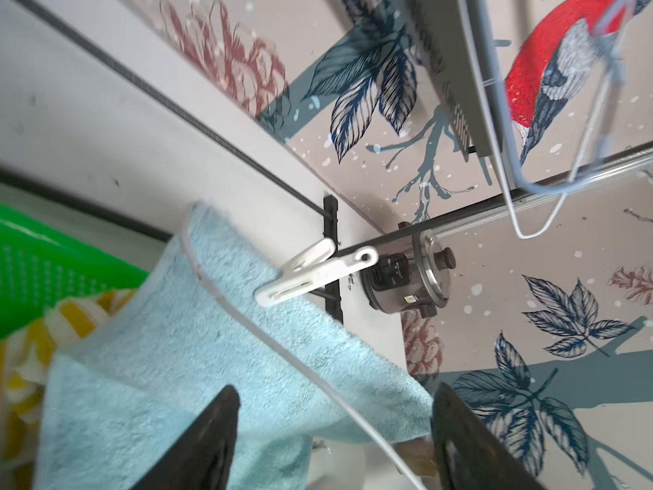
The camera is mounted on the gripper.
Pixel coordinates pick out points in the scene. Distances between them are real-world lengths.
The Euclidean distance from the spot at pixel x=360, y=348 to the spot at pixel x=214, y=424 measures 152 millimetres.
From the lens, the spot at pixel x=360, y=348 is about 215 millimetres away.
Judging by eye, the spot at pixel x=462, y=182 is 793 millimetres from the camera.
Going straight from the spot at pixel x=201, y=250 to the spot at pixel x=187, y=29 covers 497 millimetres.
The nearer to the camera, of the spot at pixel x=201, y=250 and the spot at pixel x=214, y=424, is the spot at pixel x=214, y=424.
